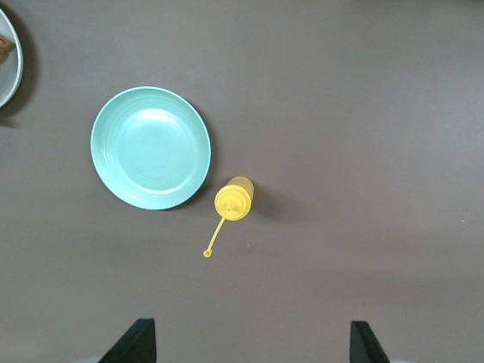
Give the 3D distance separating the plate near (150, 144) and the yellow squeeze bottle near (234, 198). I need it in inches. 9.0
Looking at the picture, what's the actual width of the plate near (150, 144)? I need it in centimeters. 19.9
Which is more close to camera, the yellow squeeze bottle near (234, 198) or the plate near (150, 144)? yellow squeeze bottle
